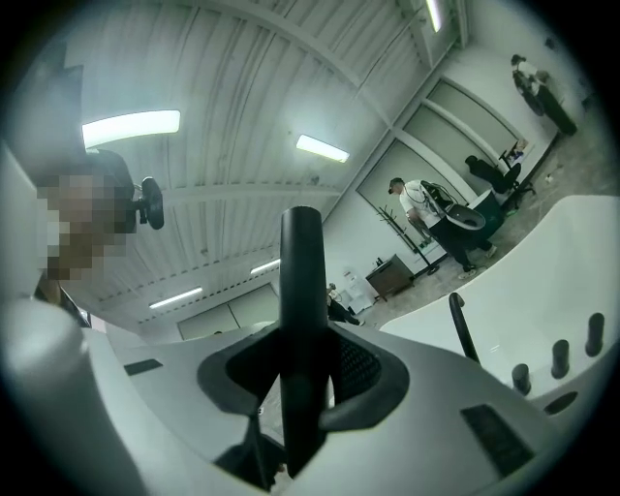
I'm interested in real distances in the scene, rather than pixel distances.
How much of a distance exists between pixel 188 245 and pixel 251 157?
161.5 cm

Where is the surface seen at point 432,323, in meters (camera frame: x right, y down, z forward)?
(0.721, 0.420, 0.643)

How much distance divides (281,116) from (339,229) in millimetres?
2898

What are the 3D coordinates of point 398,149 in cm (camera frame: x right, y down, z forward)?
(184.1, -206.1, 234.6)

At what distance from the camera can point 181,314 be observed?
10.130 feet

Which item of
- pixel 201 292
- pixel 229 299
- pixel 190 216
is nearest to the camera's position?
pixel 190 216

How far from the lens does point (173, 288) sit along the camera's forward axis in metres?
2.204

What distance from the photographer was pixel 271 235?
3.273m

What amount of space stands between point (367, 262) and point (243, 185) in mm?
3087

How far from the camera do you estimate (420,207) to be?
4.642 feet

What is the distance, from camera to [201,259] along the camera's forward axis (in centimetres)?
233.9

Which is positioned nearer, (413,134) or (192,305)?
(413,134)

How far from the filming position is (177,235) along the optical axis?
163.6 centimetres

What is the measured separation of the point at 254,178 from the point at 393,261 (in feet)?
9.350

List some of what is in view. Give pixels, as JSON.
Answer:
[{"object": "handle", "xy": [302, 291]}]

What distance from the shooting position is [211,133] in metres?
1.022

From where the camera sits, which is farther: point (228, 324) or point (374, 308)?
point (228, 324)

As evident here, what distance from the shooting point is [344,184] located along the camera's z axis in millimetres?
3219
